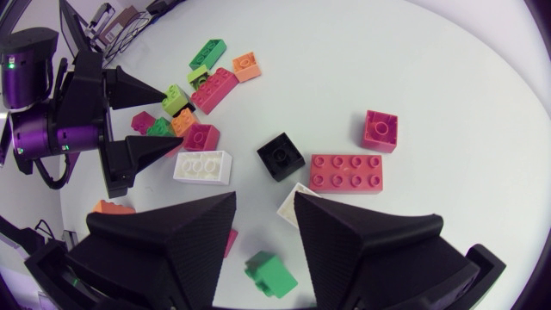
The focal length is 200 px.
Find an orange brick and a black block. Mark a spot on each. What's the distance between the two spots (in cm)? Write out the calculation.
Orange brick: at (245, 65), depth ≈ 23.8 cm
Black block: at (280, 155), depth ≈ 18.0 cm
Offset in the image plane ≈ 11.9 cm
Depth offset = 23.8 - 18.0 = 5.8 cm
Distance = sqrt(offset in the image plane^2 + depth offset^2) = sqrt(11.9^2 + 5.8^2) = 13.2 cm
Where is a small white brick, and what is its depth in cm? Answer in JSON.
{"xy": [203, 167], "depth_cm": 19.5}
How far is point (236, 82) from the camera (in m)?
0.253
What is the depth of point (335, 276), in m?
0.071
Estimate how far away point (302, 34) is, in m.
0.264
